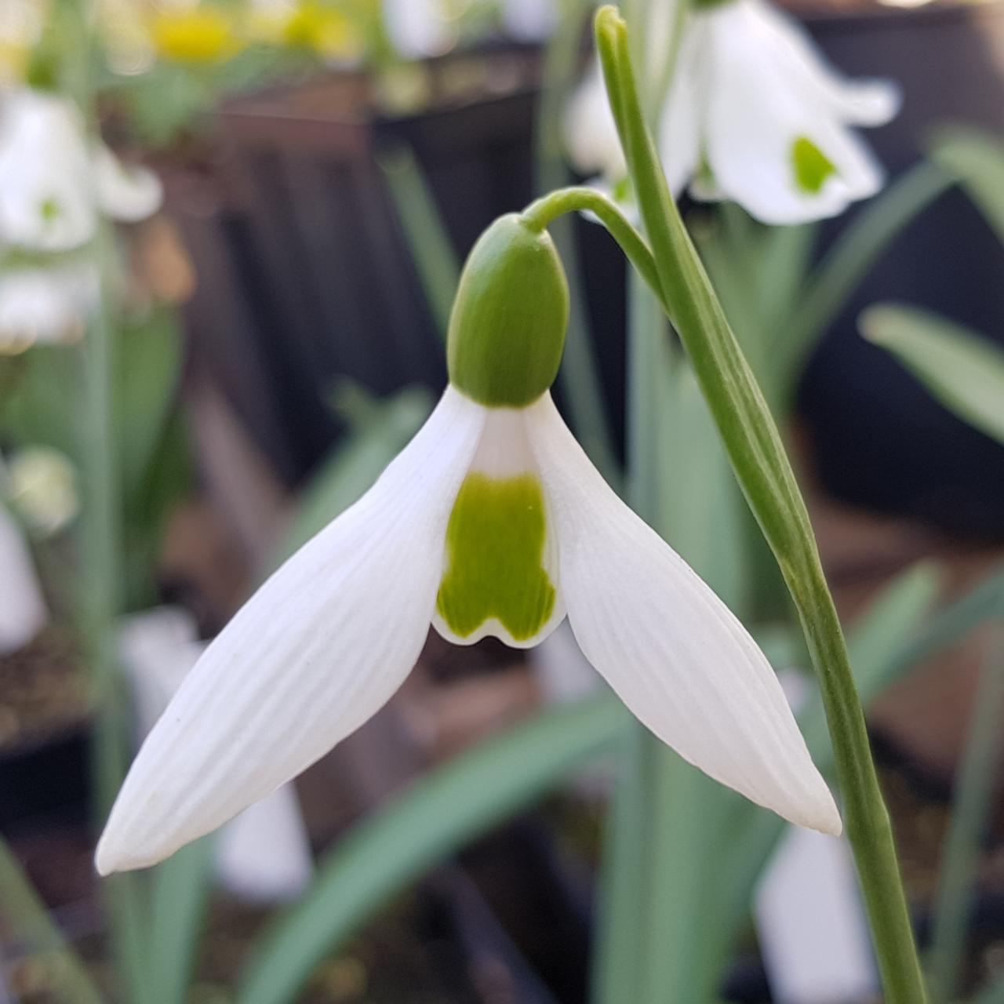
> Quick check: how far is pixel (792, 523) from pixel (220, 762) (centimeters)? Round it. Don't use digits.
Three centimetres.
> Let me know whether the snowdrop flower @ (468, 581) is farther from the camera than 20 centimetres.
Nope.
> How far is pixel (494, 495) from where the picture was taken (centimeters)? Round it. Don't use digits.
Eight centimetres.
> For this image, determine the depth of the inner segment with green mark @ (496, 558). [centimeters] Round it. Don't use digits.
Eight centimetres.
